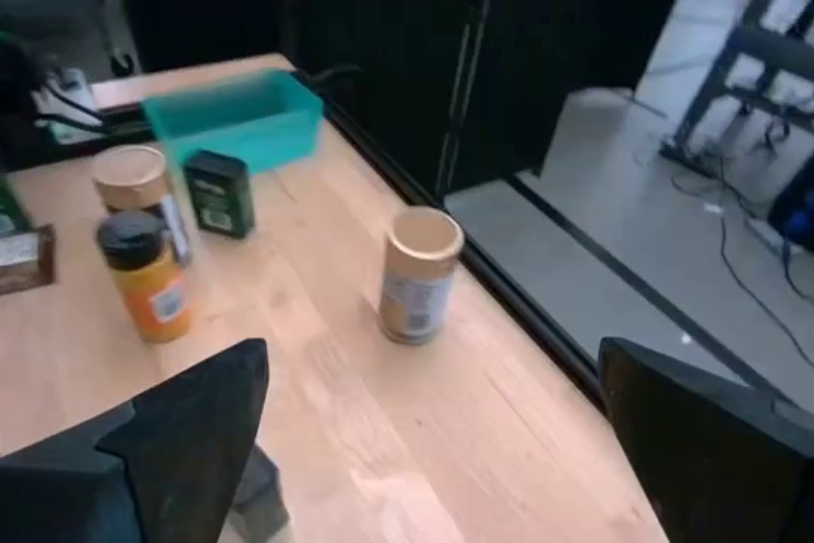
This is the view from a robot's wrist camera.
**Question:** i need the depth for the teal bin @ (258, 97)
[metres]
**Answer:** 0.644 metres

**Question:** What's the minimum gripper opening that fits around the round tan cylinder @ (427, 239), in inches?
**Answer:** 2.2 inches

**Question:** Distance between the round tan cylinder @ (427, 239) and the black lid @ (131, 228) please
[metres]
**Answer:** 0.216 metres

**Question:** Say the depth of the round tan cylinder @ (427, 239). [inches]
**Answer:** 14.7 inches

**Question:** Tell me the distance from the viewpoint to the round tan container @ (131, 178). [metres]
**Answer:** 0.397 metres

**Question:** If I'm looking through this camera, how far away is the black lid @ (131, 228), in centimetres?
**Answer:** 34.9 centimetres

